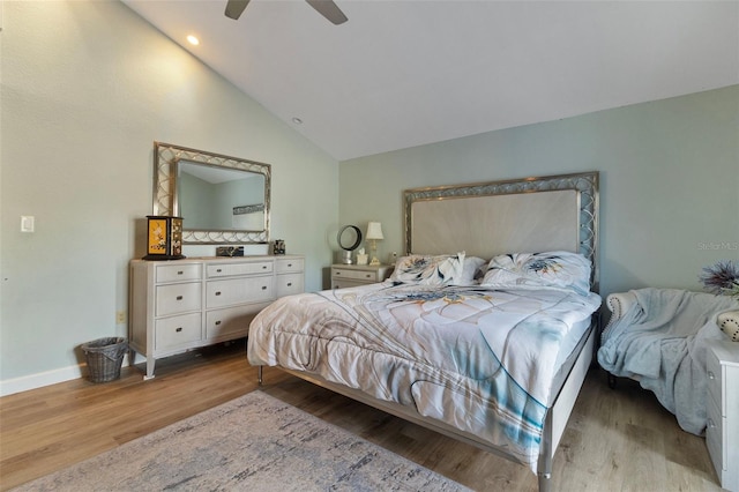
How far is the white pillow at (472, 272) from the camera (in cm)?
327.0
